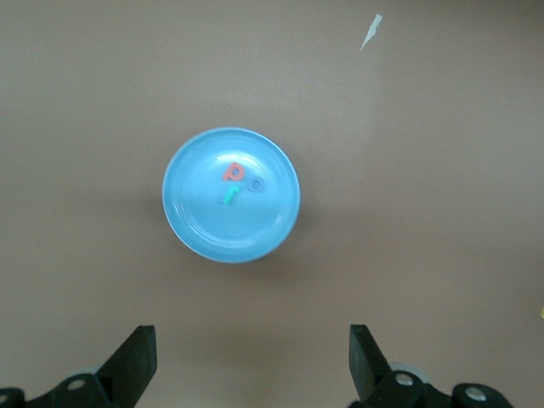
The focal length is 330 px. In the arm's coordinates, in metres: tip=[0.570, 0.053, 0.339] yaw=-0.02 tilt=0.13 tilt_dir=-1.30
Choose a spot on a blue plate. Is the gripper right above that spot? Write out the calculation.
Blue plate: pixel (204, 225)
Where the gripper would land: (258, 201)
Error right in the image ≈ -0.084 m
Error up in the image ≈ -0.034 m
Image right, in the arm's axes = (cos(yaw), sin(yaw)) = (cos(-0.02), sin(-0.02)) = (1.000, -0.020)
Image up, in the arm's axes = (-sin(yaw), cos(yaw)) = (0.020, 1.000)
Move = error right × image right + error up × image up = -0.084 × (1.000, -0.020) + (-0.034) × (0.020, 1.000) = (-0.085, -0.032) m
Goal = tip + move = (0.570, 0.053) + (-0.085, -0.032) = (0.485, 0.021) m
Length of the move = √((-0.085)² + (-0.032)²) = 0.091 m
Lined up (within 0.02 m)? 0.091 ≥ 0.02, so no
